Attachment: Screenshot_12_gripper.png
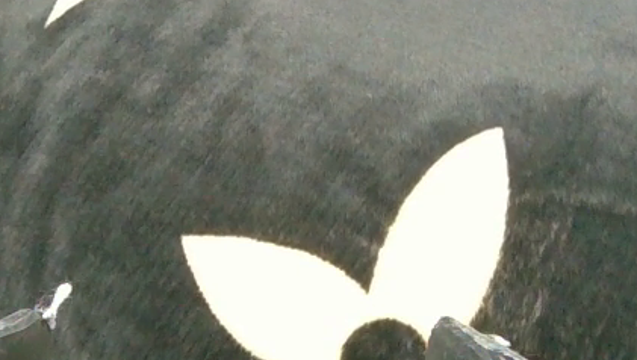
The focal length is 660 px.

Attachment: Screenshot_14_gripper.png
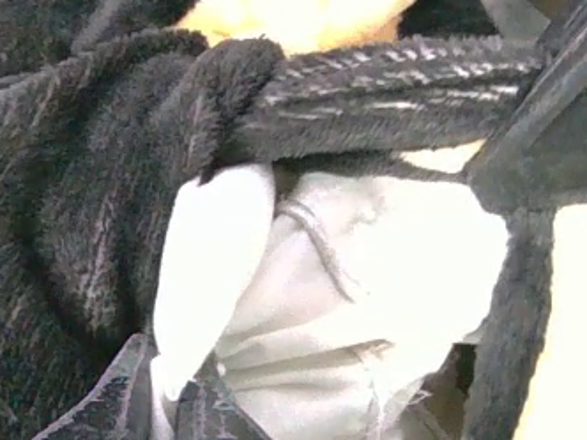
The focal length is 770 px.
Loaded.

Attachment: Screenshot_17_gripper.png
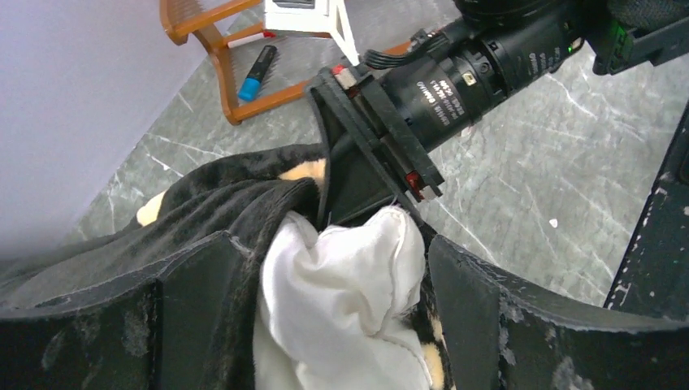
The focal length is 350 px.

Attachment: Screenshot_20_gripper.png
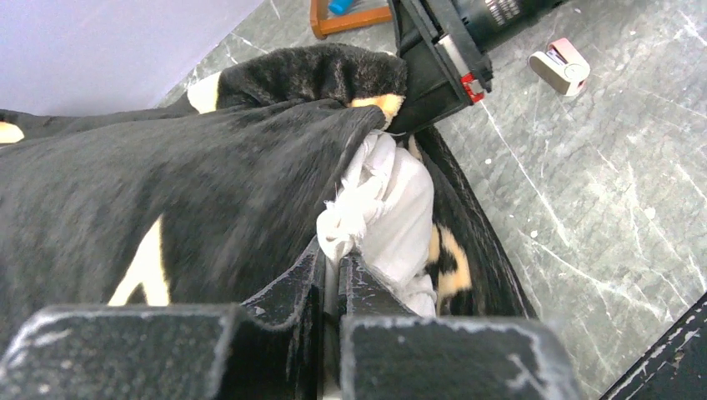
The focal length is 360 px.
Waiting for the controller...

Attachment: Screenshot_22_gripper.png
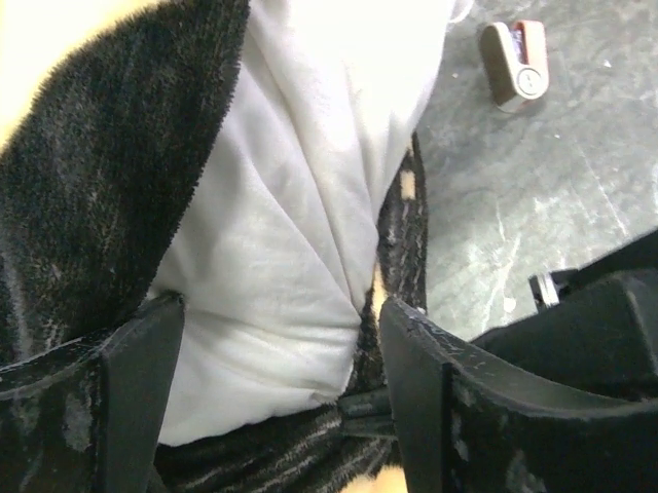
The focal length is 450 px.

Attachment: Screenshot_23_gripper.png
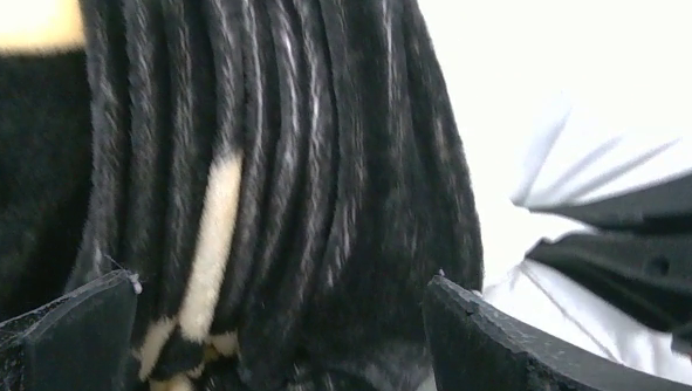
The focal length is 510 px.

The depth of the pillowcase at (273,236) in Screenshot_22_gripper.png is 0.14m.
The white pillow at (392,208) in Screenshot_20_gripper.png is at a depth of 0.18m.
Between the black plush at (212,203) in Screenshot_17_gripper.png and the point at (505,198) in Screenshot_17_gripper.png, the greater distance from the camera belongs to the point at (505,198) in Screenshot_17_gripper.png.
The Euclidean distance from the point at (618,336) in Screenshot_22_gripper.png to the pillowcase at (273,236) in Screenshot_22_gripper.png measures 0.10m.
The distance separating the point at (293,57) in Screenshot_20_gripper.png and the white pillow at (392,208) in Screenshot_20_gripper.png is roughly 0.13m.
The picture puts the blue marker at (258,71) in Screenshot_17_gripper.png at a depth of 0.56m.
